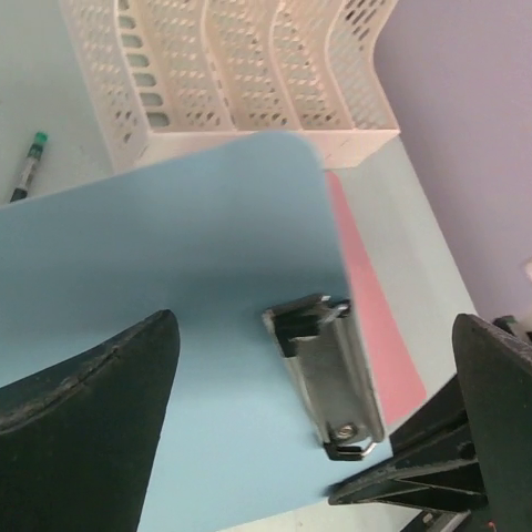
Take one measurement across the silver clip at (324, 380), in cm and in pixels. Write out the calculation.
Actual size ≈ 2.7 cm
Endpoints: (298, 389), (367, 367)
Size in pixels = sqrt((367 - 298)^2 + (389 - 367)^2) = 72 px
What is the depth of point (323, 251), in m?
0.14
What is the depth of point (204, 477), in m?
0.22
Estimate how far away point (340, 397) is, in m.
0.18
